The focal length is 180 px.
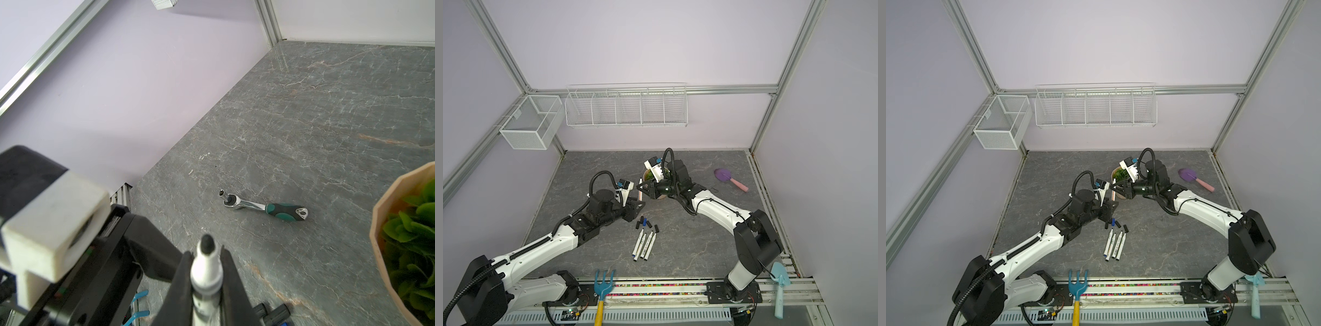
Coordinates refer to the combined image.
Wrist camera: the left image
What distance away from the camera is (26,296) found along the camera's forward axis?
89mm

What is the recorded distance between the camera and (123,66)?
0.483m

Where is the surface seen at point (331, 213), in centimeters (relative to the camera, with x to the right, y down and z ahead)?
(16.5, 6.9, 28.3)

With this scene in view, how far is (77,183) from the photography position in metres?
0.076

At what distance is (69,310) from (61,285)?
16 mm

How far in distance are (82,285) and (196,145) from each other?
0.458 meters

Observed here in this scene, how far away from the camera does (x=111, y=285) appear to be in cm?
12.2

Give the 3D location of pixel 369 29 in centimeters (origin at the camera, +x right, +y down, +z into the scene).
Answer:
(32.6, -27.2, 40.9)

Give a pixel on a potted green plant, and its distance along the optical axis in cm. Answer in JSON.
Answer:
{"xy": [421, 240], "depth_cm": 15.4}

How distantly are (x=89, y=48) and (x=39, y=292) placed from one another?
0.529 metres

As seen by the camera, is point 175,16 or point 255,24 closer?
point 175,16

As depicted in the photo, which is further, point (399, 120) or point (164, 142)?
point (164, 142)

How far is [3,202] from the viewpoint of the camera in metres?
0.061

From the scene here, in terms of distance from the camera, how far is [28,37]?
0.376m

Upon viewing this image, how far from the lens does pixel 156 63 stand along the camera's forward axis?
513mm

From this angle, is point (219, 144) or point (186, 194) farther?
point (219, 144)

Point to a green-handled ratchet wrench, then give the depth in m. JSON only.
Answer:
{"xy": [267, 208], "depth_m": 0.322}

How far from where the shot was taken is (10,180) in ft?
0.216

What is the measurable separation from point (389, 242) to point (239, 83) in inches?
21.64
